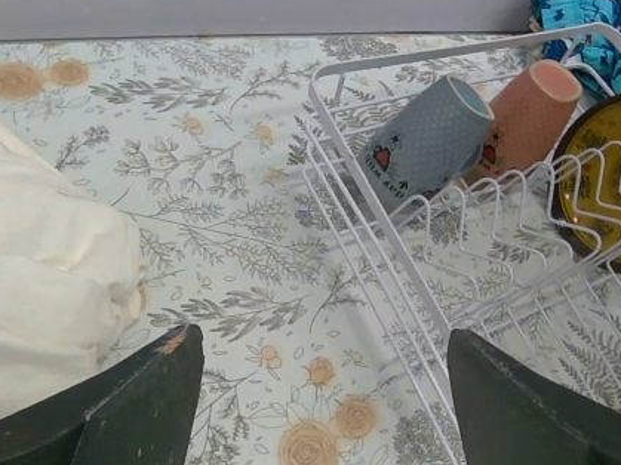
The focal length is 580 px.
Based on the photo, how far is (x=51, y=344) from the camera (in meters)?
0.316

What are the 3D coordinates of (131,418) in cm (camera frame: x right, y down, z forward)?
(-3.0, 3.1, 9.7)

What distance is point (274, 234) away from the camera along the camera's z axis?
0.450 metres

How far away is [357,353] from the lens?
0.416 metres

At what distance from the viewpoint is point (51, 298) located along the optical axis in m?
0.320

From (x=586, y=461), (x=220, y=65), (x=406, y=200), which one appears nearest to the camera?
(x=586, y=461)

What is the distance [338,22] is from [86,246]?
36.0cm

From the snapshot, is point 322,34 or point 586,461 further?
point 322,34

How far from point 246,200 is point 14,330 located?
0.201 m

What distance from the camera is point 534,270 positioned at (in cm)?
49.5

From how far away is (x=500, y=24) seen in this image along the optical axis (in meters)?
0.665

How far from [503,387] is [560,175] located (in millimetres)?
456

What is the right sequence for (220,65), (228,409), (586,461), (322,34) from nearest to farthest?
(586,461) < (228,409) < (220,65) < (322,34)

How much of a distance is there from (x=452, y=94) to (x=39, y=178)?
0.281 m

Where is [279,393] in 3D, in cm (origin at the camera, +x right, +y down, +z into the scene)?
(-2.1, 10.9, 38.7)

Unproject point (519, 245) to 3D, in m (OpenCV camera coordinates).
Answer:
(0.184, 0.011, 0.505)

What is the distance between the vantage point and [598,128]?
1.575 ft

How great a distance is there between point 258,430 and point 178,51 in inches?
13.07

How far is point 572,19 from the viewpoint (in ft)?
1.960

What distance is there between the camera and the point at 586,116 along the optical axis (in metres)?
0.486

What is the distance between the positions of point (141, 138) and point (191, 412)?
1.185 feet

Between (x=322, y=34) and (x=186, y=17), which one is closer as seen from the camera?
(x=186, y=17)
